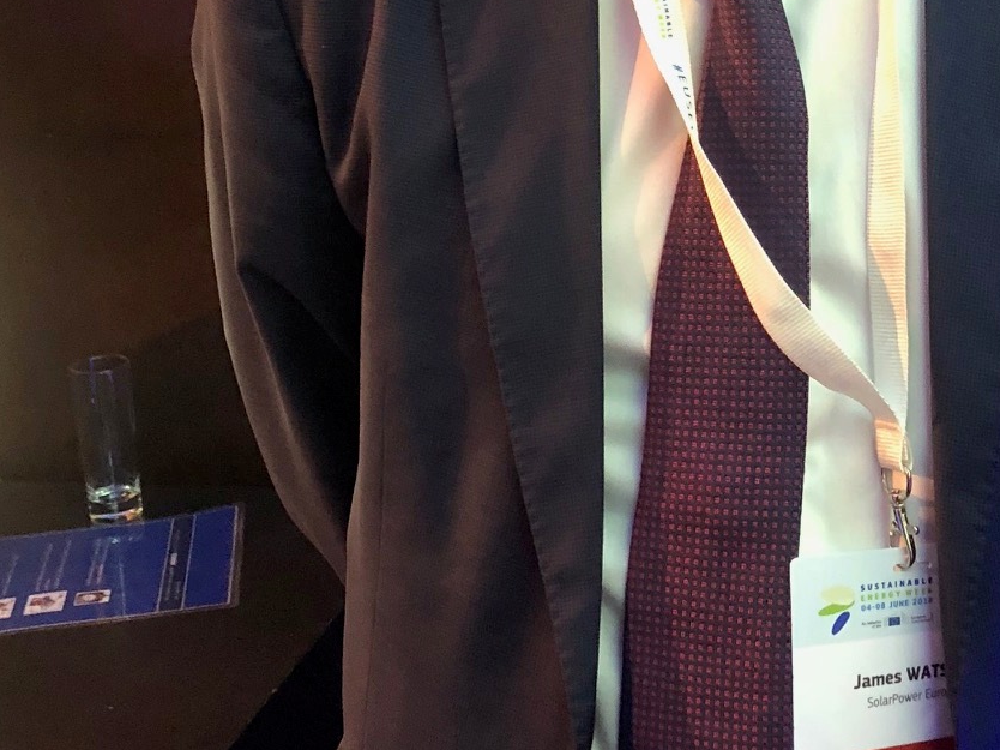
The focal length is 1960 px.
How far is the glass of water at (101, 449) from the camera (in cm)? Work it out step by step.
Edge pixels: (98, 355), (113, 523)
Actual size ~ 15.9 cm
Size in pixels = sqrt((113 - 98)**2 + (523 - 355)**2) = 169 px
Depth = focal length * actual size / size in pixels = 1960 * 15.9 / 169 = 184.4 cm
